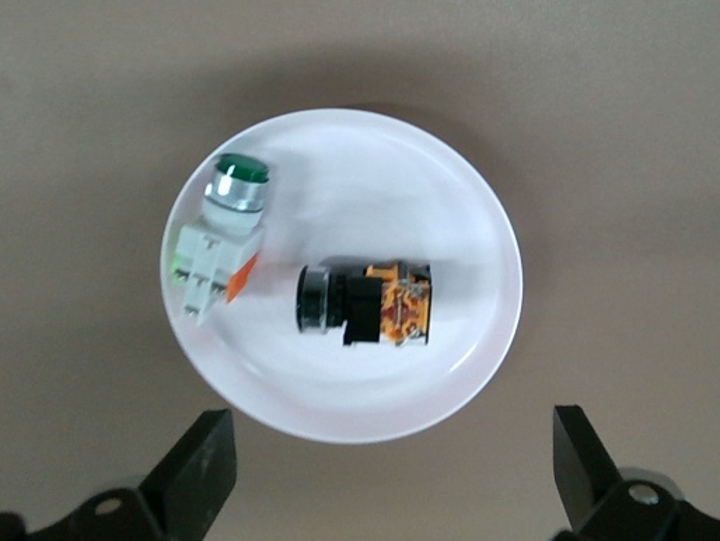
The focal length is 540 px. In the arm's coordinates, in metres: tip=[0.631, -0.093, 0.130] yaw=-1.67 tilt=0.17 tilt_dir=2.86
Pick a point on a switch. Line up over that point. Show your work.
Switch: pixel (367, 304)
Spot straight below the gripper: (412, 270)
Error right in the picture ~ -0.022 m
Error up in the picture ~ -0.013 m
Picture right, in the arm's axes = (cos(yaw), sin(yaw)) = (cos(-1.67), sin(-1.67)) = (-0.099, -0.995)
Picture up, in the arm's axes = (-sin(yaw), cos(yaw)) = (0.995, -0.099)
Move = error right * picture right + error up * picture up = -0.022 * (-0.099, -0.995) + (-0.013) * (0.995, -0.099) = (-0.011, 0.023) m
Goal = tip + move = (0.631, -0.093) + (-0.011, 0.023) = (0.620, -0.070) m
Distance to move = sqrt((-0.011)**2 + 0.023**2) = 0.025 m
Lined up already (within 0.02 m)? 0.025 >= 0.02, so no
